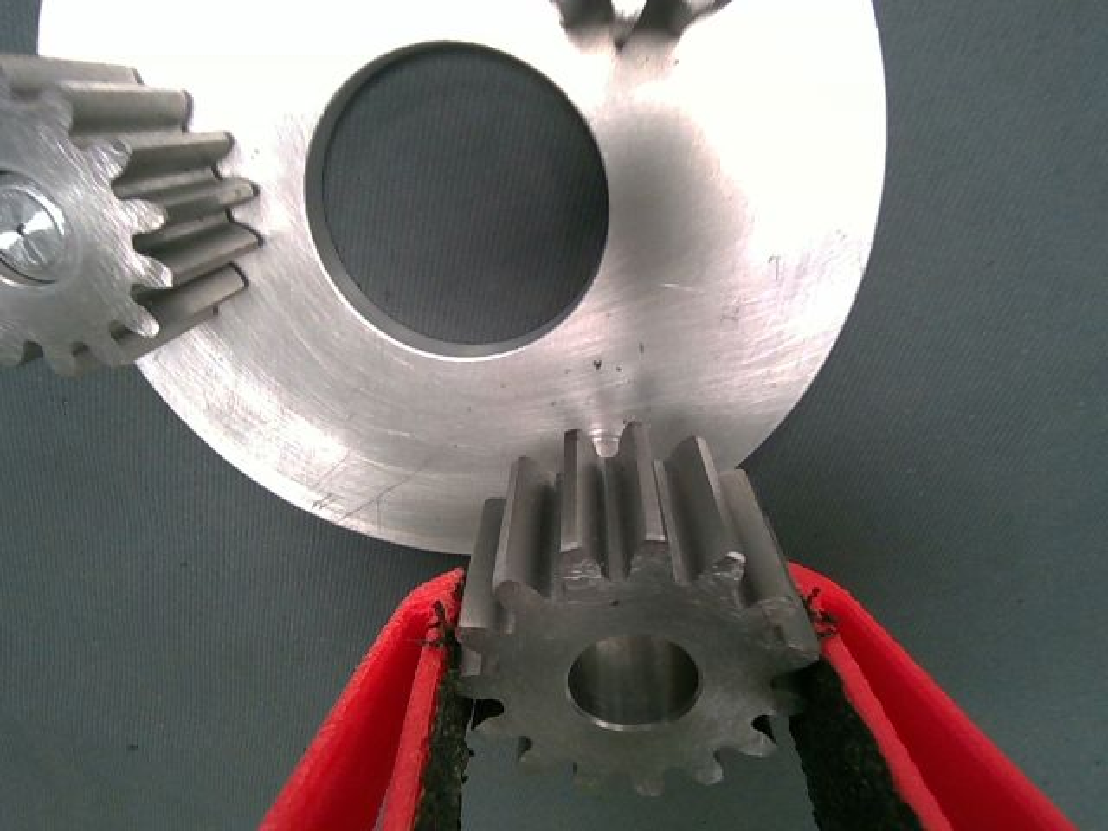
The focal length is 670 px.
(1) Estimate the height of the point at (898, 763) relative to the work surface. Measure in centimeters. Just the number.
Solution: 7.6
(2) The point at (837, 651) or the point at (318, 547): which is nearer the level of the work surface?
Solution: point at (318, 547)
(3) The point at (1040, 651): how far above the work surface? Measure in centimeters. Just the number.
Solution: 0.0
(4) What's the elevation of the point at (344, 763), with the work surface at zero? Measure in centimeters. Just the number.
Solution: 7.7
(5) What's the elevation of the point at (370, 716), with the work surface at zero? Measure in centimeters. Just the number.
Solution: 7.2
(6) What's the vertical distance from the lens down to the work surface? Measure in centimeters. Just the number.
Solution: 12.0
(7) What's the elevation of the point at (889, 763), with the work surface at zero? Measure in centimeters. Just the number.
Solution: 7.6
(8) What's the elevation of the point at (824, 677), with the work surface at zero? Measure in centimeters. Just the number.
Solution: 6.4
